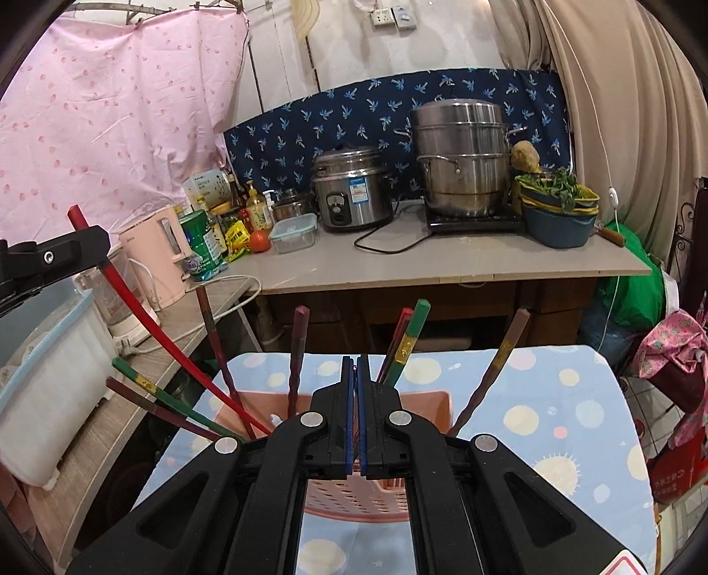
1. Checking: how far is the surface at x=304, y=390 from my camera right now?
~15.6 inches
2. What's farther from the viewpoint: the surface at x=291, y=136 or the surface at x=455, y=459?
the surface at x=291, y=136
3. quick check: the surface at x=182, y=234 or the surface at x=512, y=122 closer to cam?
the surface at x=182, y=234
